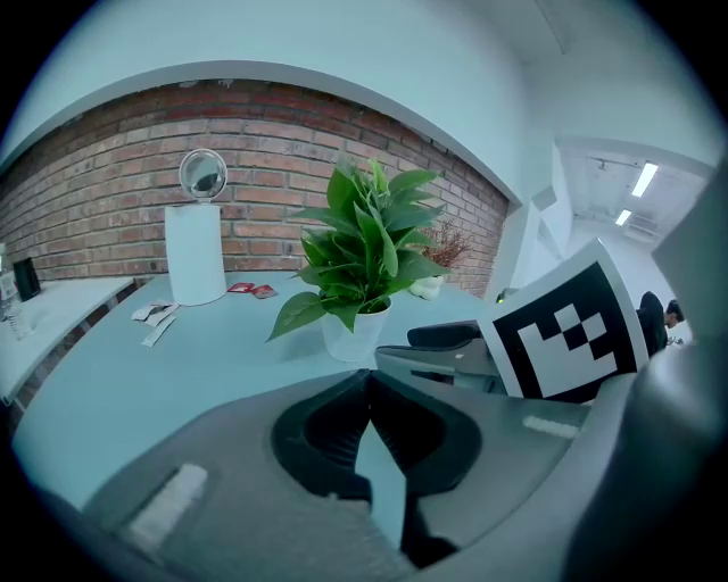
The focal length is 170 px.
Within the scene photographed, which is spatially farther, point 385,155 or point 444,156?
point 444,156

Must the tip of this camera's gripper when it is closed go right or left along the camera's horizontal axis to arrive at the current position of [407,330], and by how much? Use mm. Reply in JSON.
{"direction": "right", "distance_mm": 80}

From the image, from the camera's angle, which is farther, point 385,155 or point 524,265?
point 524,265

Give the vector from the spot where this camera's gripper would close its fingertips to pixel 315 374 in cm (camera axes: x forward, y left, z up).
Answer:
(10.1, 7.5, -6.2)

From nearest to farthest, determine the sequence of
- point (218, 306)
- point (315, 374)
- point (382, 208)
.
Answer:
1. point (382, 208)
2. point (315, 374)
3. point (218, 306)

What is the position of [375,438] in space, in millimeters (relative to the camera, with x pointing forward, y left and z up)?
(143, -10, -153)

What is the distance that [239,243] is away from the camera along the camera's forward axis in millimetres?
484

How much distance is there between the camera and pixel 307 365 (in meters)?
0.223

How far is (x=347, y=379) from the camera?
0.088 m

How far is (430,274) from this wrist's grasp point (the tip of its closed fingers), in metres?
0.117

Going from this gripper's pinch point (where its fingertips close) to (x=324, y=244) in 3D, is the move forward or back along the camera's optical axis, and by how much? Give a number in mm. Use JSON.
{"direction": "forward", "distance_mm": 70}

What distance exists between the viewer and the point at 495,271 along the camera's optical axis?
128.9cm

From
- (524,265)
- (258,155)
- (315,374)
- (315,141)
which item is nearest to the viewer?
(315,374)

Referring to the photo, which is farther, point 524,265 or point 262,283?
point 524,265

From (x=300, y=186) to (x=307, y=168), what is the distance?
68 millimetres

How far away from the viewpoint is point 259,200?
0.467 m

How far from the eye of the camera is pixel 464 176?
0.802 meters

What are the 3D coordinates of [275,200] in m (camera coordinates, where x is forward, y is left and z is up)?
(0.490, 0.296, 0.290)

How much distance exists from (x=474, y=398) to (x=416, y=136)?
0.924m

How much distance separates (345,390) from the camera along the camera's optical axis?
0.077 meters

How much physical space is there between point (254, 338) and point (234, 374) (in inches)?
3.10

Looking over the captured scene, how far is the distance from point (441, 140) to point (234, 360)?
3.270 feet

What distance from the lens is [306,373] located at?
0.210 m

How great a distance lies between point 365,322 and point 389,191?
0.542 feet

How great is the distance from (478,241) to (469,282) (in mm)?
310

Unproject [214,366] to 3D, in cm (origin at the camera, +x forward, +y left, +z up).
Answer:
(17.7, 20.6, -10.6)

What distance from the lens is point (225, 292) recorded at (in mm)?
361
